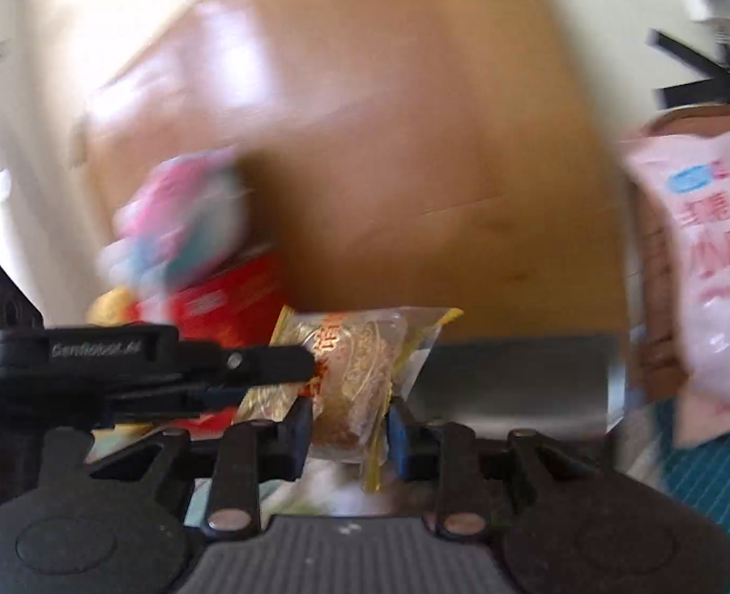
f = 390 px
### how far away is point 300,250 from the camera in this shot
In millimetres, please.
Estimated at 432 mm.

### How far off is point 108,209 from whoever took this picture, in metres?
Depth: 0.598 m.

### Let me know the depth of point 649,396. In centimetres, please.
27.1 cm from the camera.

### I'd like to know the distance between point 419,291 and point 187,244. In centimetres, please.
Roughly 22.8 cm in a straight line.

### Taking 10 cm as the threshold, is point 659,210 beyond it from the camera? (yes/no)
Yes.

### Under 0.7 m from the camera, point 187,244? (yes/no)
Yes.

